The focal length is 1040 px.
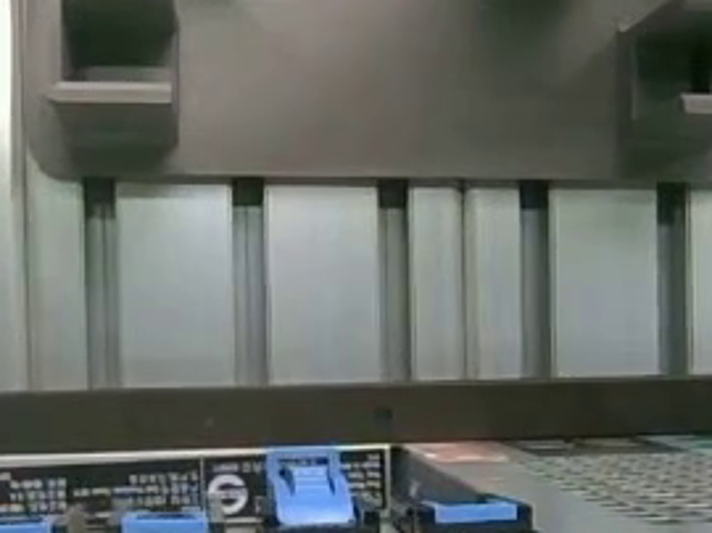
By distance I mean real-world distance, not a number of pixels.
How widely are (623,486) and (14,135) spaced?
0.181m

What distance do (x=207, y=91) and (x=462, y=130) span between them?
0.229 feet

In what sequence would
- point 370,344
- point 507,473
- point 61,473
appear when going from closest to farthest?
point 507,473 < point 61,473 < point 370,344

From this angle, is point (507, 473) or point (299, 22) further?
point (299, 22)

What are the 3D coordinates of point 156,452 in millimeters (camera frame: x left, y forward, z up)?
(50, 258, -47)

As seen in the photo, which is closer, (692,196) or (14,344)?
(14,344)

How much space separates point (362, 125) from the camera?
0.286 metres

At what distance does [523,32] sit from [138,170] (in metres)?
0.111

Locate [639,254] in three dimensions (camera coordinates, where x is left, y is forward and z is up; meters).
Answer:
(-0.080, 0.299, 0.003)

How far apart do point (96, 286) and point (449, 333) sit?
97 millimetres

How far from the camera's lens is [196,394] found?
26.2 cm

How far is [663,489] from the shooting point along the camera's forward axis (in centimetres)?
17.9

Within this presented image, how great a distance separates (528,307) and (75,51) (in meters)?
0.137

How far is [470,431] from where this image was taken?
27.0 centimetres

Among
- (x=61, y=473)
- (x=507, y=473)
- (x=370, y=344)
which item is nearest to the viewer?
(x=507, y=473)

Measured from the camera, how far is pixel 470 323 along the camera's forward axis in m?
0.289

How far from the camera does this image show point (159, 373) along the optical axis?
0.901 feet

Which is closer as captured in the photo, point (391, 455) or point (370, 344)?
point (391, 455)

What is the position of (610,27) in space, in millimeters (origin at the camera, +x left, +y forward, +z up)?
(-70, 297, 65)

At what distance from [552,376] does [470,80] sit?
0.084 metres

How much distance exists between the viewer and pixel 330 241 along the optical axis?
28.6 centimetres

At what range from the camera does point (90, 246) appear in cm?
27.6

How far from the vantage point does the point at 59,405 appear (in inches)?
10.12
